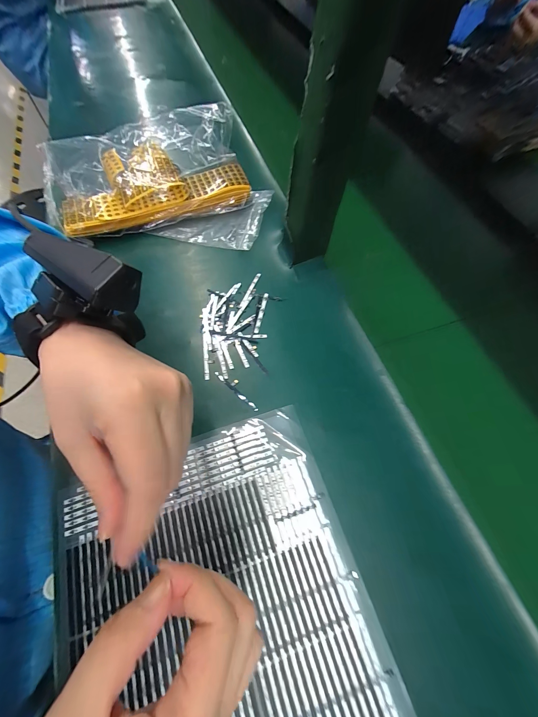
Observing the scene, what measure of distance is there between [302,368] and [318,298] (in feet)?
0.317

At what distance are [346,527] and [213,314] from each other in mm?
263

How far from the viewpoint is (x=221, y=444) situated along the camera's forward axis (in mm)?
263

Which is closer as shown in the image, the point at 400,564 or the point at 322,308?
the point at 400,564

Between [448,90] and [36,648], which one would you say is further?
[448,90]

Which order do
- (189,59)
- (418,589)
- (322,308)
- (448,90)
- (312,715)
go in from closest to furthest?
(312,715) → (418,589) → (322,308) → (448,90) → (189,59)

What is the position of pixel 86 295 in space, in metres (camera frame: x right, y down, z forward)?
(-0.104, -0.036, 0.145)

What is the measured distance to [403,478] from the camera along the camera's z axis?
25.7cm

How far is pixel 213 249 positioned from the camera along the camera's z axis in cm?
37.2

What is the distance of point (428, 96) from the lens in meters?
0.537

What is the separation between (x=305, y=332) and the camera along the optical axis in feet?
1.034

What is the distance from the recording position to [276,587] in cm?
22.1

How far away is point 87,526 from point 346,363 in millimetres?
295

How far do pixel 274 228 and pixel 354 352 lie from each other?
0.727ft

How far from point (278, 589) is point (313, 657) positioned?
47mm

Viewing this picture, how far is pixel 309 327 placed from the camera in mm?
317

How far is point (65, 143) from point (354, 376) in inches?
20.70

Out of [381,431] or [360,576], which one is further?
[381,431]

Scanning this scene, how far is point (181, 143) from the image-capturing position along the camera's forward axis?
15.66 inches

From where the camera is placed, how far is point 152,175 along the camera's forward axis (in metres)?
0.359

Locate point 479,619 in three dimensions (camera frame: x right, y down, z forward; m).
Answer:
(0.167, 0.208, 0.220)

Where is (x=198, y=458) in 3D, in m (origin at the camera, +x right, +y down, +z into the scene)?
(-0.070, 0.098, 0.256)

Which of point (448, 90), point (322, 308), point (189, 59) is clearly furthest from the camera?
point (189, 59)
